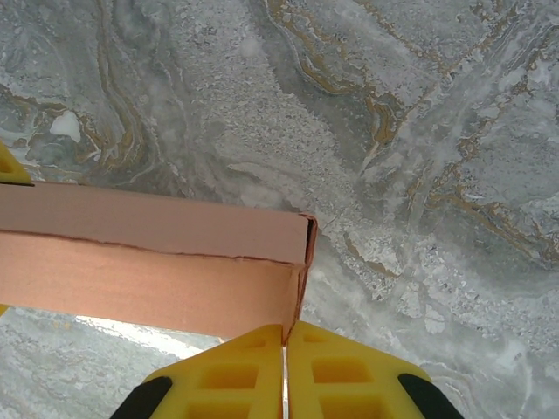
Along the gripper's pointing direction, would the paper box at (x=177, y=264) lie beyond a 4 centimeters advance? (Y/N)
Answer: N
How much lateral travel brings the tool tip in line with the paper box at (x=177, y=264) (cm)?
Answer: left 3.5 centimeters
